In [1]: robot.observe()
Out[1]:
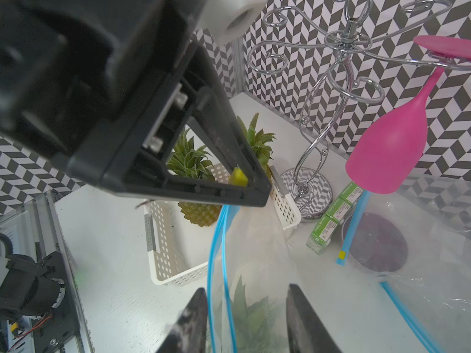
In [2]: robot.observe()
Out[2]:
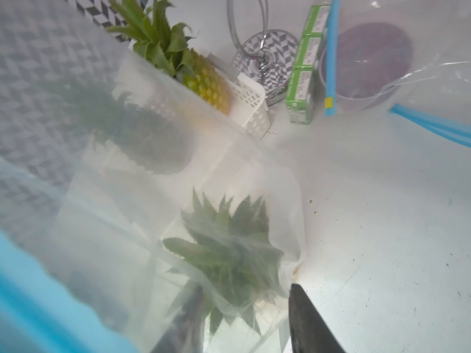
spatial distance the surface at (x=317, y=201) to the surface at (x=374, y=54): 202 millimeters
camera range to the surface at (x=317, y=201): 299 millimeters
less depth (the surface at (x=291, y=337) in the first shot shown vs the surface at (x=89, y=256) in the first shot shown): The surface at (x=291, y=337) in the first shot shown
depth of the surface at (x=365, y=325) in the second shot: 248 millimeters
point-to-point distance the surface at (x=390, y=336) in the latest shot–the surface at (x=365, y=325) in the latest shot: 25 millimeters
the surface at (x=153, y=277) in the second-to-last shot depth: 341 millimeters
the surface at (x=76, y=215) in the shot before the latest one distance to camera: 530 millimeters
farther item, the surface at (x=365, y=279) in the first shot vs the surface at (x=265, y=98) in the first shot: The surface at (x=265, y=98) in the first shot
